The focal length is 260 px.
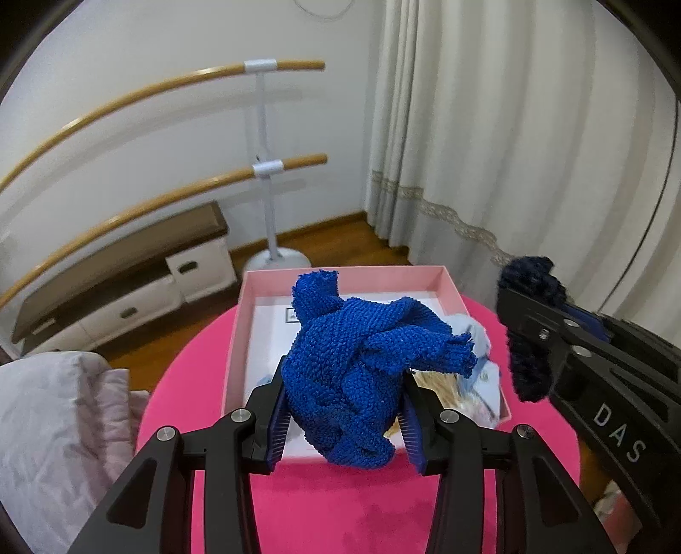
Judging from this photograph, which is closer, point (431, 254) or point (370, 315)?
point (370, 315)

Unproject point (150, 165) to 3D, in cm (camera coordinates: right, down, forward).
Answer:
(-70.1, -50.4, 69.3)

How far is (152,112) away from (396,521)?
115.9cm

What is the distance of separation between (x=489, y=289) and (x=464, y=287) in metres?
0.159

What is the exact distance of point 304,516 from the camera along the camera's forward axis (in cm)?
18.3

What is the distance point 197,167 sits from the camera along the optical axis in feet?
2.679

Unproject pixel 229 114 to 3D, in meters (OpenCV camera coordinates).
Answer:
(-0.417, -0.696, 0.739)

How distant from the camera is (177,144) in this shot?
70.4 cm

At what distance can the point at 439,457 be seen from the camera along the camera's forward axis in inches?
2.58

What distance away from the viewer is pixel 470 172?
0.912 m

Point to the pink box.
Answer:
(341, 275)

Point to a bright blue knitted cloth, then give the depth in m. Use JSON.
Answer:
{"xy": [361, 366], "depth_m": 0.091}

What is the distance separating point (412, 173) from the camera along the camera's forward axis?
110.9cm

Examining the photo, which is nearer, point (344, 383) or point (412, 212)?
point (344, 383)

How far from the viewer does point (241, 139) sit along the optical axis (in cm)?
84.2

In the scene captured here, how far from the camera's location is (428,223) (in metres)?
1.214

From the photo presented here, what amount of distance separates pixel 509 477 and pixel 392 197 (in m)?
1.371

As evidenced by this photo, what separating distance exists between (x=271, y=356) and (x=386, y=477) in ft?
0.609

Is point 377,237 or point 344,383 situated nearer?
point 344,383
